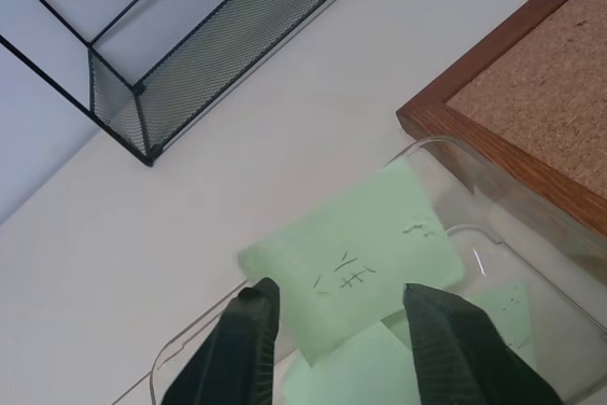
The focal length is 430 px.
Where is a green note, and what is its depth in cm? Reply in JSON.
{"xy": [341, 264], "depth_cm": 17.4}
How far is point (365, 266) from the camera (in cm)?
17.2
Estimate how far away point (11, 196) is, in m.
0.460
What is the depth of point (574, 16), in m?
0.204
